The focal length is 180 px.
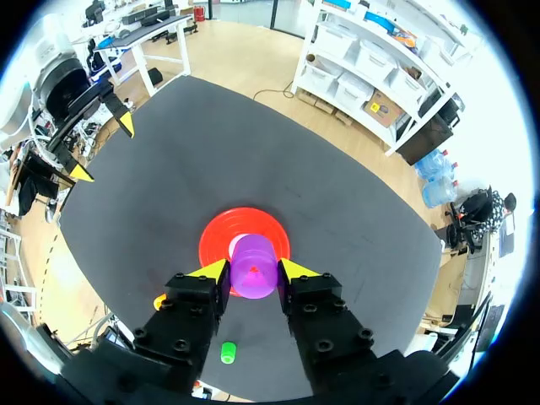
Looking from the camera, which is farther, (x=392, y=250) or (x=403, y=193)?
(x=403, y=193)

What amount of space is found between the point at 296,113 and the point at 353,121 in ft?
1.800

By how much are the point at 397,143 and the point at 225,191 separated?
1.482 m

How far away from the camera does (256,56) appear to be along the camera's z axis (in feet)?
5.427

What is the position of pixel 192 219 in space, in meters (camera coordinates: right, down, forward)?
(-0.136, 0.046, 0.342)

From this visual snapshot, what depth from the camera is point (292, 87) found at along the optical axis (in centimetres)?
132.7

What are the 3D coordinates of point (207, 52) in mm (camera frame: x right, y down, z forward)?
(-673, -1872, 1672)

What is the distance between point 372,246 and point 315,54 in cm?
141.8

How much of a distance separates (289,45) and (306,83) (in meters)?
1.366

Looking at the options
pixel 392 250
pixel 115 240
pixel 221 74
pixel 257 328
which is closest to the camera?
pixel 257 328

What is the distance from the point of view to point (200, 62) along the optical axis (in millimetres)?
1578

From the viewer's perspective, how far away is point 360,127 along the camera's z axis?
133.7 centimetres

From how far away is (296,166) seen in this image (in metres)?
0.400

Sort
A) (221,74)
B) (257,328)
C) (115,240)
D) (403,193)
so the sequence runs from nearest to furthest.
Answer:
1. (257,328)
2. (115,240)
3. (403,193)
4. (221,74)

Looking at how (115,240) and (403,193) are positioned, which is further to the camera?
(403,193)

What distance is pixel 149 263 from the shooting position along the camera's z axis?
0.303 m

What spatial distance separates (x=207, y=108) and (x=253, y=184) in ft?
0.864

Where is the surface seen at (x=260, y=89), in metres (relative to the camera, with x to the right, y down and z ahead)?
(0.002, -0.977, 1.415)

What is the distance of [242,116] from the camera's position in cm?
43.6

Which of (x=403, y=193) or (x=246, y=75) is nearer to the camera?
(x=403, y=193)

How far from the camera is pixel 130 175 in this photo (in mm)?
358

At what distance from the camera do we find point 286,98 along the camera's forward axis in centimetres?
138.8

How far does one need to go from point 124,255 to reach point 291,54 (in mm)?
2538
